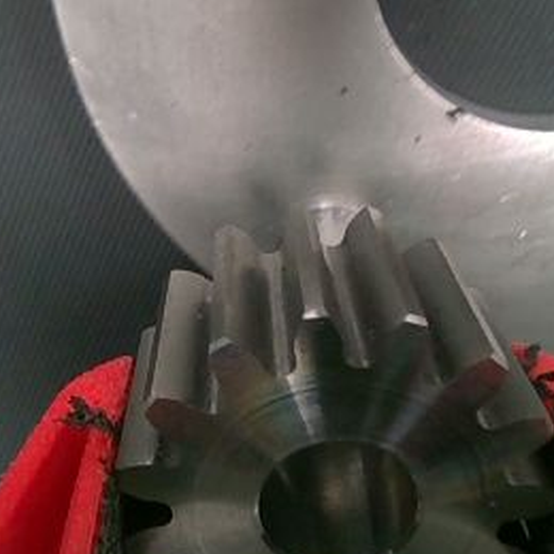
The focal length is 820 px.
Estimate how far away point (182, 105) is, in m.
0.115
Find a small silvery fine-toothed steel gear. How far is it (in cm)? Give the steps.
Position in the image: (335, 429)
Edges: (121, 441), (551, 429)
Apparent size = √((551 − 121)² + (441 − 429)²) = 430 px
Actual size ≈ 4.0 cm
Distance from the camera = focal length × actual size / apparent size = 820 × 4.0 / 430 = 7.6 cm
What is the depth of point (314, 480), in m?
0.081
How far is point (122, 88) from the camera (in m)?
0.115
